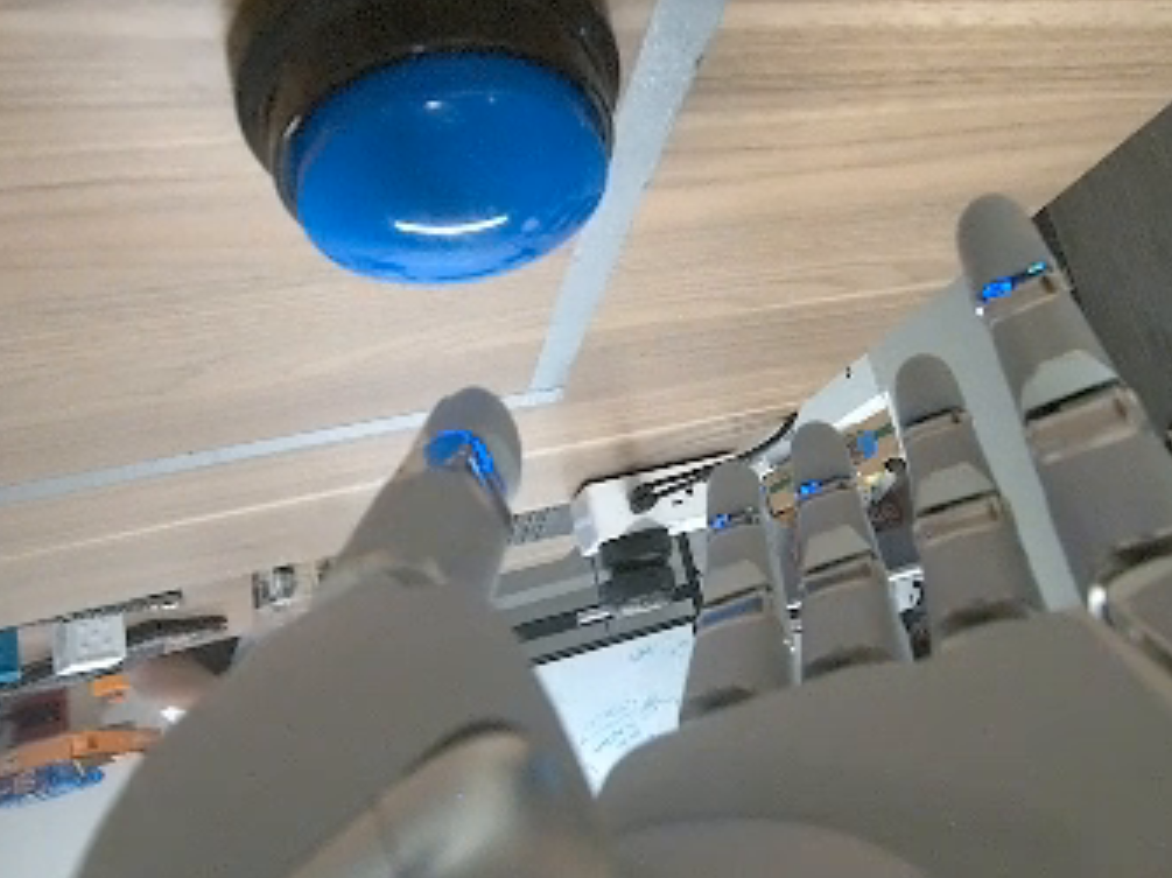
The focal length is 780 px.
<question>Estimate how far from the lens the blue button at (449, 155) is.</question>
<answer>16.2 cm</answer>
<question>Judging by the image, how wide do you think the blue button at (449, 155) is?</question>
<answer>6.6 cm</answer>
